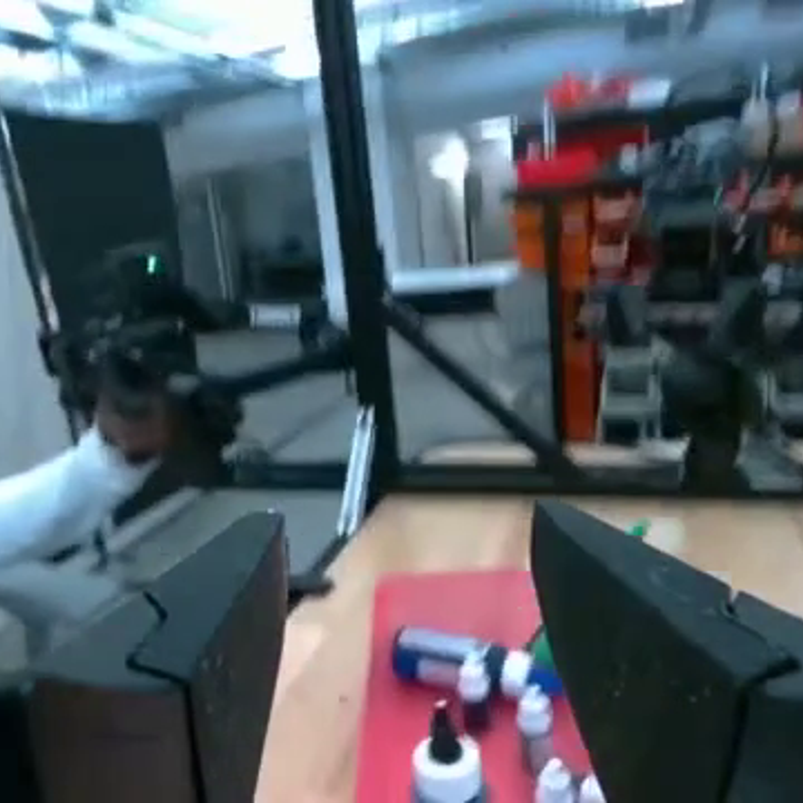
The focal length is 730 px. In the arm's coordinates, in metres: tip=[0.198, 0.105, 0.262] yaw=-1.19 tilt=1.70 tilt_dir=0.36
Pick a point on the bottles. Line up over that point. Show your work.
Bottles: pixel (485, 703)
Where the gripper would land: below the picture
Offset right in the picture ≈ 0.044 m
Offset up in the picture ≈ 0.301 m
Picture right, in the arm's axes = (cos(yaw), sin(yaw)) = (cos(-1.19), sin(-1.19)) = (0.372, -0.928)
Picture up, in the arm's axes = (-sin(yaw), cos(yaw)) = (0.928, 0.372)
Move = offset right × picture right + offset up × picture up = 0.044 × (0.372, -0.928) + 0.301 × (0.928, 0.372) = (0.296, 0.071) m
Target = tip + move = (0.198, 0.105) + (0.296, 0.071) = (0.494, 0.176) m
Length of the move = √(0.296² + 0.071²) = 0.304 m
Lined up before the move (within 0.02 m)? 0.304 ≥ 0.02, so no
